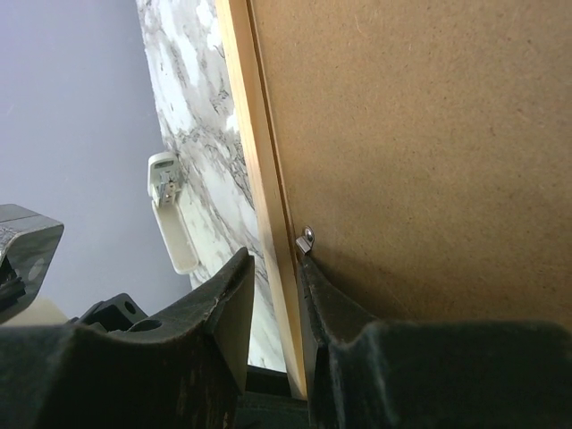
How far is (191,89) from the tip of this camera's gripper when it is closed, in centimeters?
18.0

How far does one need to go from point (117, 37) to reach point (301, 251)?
15.60 inches

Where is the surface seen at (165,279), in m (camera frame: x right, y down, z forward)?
(-0.194, 0.098, 0.551)

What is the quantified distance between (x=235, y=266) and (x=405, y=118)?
0.074m

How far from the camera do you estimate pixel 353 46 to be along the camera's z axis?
9.3 cm

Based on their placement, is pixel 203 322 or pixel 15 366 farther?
pixel 203 322

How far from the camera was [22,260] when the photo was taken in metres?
0.139

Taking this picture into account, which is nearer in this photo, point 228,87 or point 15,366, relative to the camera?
point 15,366

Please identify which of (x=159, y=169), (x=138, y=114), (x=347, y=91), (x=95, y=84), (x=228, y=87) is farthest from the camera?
(x=138, y=114)

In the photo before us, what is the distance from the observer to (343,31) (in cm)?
9.5

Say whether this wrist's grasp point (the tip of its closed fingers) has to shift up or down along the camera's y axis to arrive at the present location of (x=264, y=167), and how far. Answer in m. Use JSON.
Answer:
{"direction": "up", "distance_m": 0.040}

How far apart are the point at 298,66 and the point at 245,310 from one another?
3.55 inches

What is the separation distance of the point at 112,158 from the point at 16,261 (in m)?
0.348

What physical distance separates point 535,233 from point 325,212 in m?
0.070

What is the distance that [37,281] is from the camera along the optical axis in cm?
16.0

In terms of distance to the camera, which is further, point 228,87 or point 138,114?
point 138,114

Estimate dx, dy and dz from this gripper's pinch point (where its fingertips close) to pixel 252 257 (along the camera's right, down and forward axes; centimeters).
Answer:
(-1.0, -0.2, 0.3)

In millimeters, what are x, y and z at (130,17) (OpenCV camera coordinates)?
(-183, -232, 402)

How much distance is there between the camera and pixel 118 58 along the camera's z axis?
410mm

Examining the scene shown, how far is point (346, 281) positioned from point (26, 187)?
44.5cm

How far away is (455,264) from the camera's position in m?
0.083

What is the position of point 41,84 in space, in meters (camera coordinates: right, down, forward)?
(-0.275, -0.148, 0.385)

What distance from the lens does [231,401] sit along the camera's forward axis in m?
0.104

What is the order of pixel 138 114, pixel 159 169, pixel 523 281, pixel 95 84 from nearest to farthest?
pixel 523 281, pixel 159 169, pixel 95 84, pixel 138 114

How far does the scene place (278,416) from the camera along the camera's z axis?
16.2 cm

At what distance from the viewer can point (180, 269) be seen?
0.402 meters

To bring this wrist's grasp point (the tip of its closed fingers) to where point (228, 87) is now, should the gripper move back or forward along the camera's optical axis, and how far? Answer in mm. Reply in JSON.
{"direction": "forward", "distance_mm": 56}
